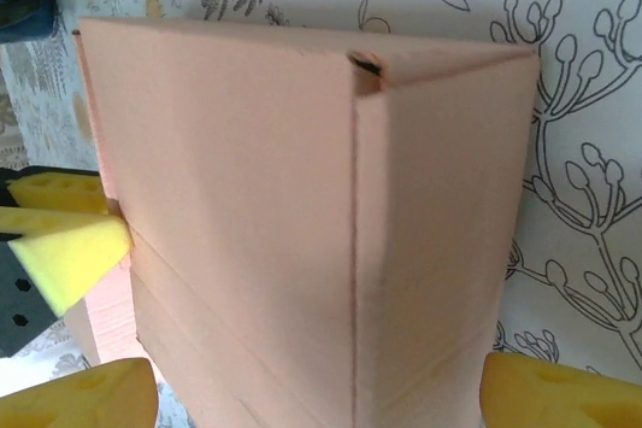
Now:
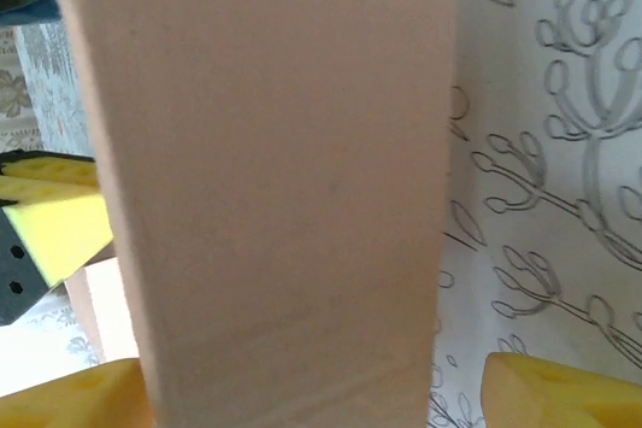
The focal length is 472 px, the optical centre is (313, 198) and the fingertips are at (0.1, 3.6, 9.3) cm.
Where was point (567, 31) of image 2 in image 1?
[515, 31]
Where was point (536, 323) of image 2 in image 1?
[505, 291]
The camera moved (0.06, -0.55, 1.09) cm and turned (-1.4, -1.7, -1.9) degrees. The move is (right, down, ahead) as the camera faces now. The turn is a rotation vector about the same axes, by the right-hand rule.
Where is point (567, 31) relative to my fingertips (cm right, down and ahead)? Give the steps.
In image 1: (515, 31)
Lens distortion: small
Without the rotation = (515, 31) rotated by (1.4, 1.7, 1.9) degrees = (539, 23)
Shift in x = 539 − 567 = -28 px
Pixels from centre = 539 − 313 = 226 px
Depth = (focal length × move right − pixels from centre × move ahead) ÷ shift = (472 × 0.06 − 226 × 1.09) ÷ (-28) = (28.32 − 246.34) ÷ (-28) = -218.02 ÷ (-28) = 7.8 cm
Right of the camera = (x − centre x) × depth ÷ focal length = (567 − 313) × 7.8 ÷ 472 = 4.2 cm
Down from the camera = (y − centre y) × depth ÷ focal length = (31 − 198) × 7.8 ÷ 472 = -2.8 cm
Offset = (right, down, depth) − fingertips = (4.2, -2.8, 7.8) − (0.1, 3.6, 9.3) = (4.1, -6.4, -1.5) cm
Between the fingers? no
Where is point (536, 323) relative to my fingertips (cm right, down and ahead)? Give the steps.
In image 1: (505, 291)
Lens distortion: small
Without the rotation = (505, 291) rotated by (1.4, 1.7, 1.9) degrees = (518, 287)
Shift in y = 287 − 323 = -36 px
Pixels from centre = 287 − 198 = 89 px
Depth = (focal length × move down − pixels from centre × move ahead) ÷ shift = (472 × (-0.55) − 89 × 1.09) ÷ (-36) = (-259.6 − 97.01) ÷ (-36) = -356.61 ÷ (-36) = 9.9 cm
Right of the camera = (x − centre x) × depth ÷ focal length = (536 − 313) × 9.9 ÷ 472 = 4.7 cm
Down from the camera = (y − centre y) × depth ÷ focal length = (323 − 198) × 9.9 ÷ 472 = 2.6 cm
Offset = (right, down, depth) − fingertips = (4.7, 2.6, 9.9) − (0.1, 3.6, 9.3) = (4.6, -1.0, 0.6) cm
Between the fingers? maybe
